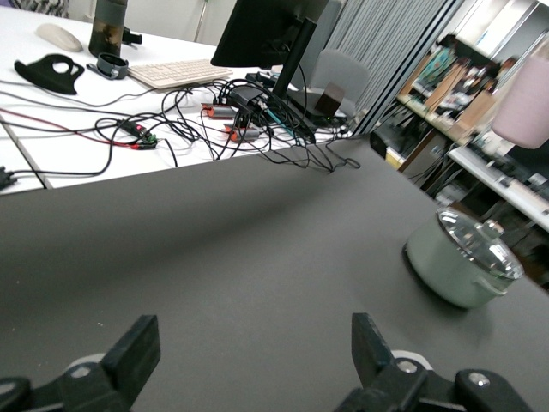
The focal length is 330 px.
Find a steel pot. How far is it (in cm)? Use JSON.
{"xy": [458, 253], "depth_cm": 74.2}
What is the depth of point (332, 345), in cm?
56.1
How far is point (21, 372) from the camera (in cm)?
34.8
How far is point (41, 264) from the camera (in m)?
0.44
